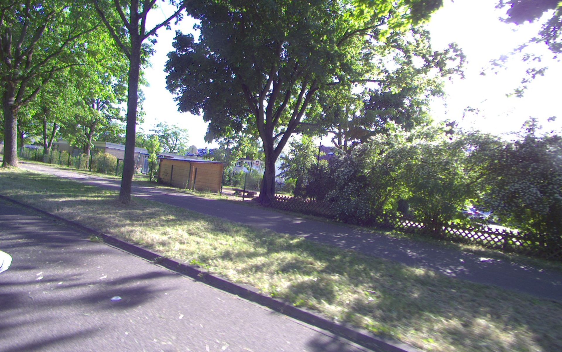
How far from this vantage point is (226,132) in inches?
765

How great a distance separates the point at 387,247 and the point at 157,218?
622 centimetres

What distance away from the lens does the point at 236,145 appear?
174ft

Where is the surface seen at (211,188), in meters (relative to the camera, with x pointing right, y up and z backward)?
(-5.28, -0.35, -21.68)

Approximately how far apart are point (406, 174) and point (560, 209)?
4.25 metres

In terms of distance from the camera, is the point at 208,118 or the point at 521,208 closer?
the point at 521,208

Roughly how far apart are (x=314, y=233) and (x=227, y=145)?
45.0 metres

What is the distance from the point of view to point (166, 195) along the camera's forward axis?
14.2m

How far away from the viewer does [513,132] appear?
9.51 meters

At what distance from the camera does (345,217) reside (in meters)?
12.0

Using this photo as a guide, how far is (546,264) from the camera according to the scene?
776cm

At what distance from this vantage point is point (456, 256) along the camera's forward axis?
7693mm

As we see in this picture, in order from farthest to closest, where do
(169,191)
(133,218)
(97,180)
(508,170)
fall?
(97,180) > (169,191) > (508,170) > (133,218)

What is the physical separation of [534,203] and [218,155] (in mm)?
45593

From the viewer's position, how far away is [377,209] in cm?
1262

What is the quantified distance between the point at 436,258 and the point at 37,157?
45.3 metres

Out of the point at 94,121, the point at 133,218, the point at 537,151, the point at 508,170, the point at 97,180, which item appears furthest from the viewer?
the point at 94,121

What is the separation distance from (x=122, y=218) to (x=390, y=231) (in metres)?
9.19

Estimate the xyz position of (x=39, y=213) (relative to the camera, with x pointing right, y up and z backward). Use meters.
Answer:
(-6.15, -0.73, -7.33)

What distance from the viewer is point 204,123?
20603 millimetres

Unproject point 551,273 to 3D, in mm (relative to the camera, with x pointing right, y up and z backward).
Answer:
(6561, -2105, -7046)

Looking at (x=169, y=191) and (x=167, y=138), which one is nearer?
(x=169, y=191)

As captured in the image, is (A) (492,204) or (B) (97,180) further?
(B) (97,180)
